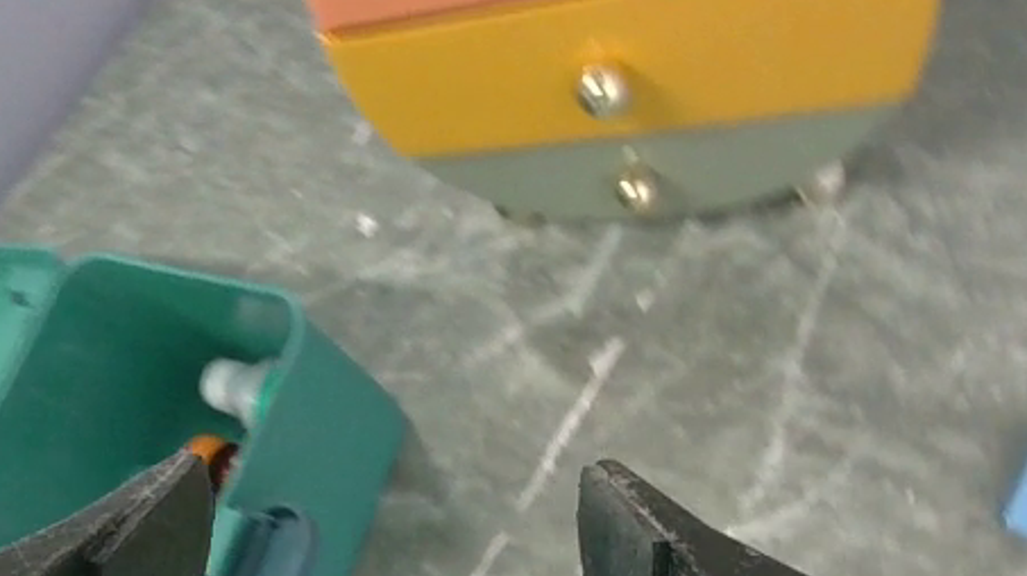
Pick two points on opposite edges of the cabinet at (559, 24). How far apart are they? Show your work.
Actual size ~ 22.9 cm
Endpoints: (313, 24), (937, 24)
Size in pixels = 937 - 313 = 624 px
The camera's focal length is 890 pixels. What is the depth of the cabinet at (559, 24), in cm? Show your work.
Distance from the camera = focal length * actual size / size in pixels = 890 * 22.9 / 624 = 32.7 cm
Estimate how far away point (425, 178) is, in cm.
54.1
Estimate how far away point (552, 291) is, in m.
0.477
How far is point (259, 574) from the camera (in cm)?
35.2
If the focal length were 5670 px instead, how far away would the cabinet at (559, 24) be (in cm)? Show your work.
Distance from the camera = focal length * actual size / size in pixels = 5670 * 22.9 / 624 = 208.1 cm
